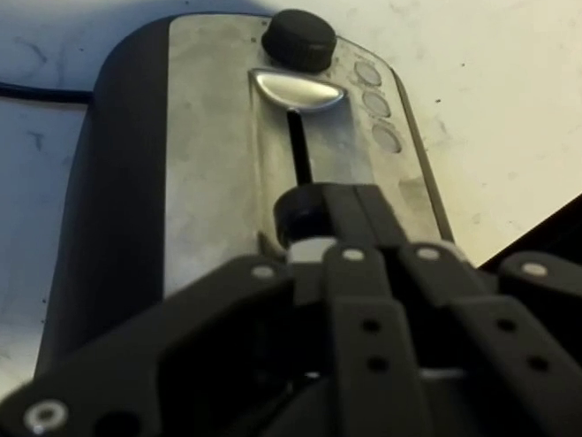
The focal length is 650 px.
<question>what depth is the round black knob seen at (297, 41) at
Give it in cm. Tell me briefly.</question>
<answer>The round black knob seen at (297, 41) appears at a camera distance of 24.5 cm.</answer>
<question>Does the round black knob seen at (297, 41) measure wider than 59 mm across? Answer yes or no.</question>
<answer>No</answer>
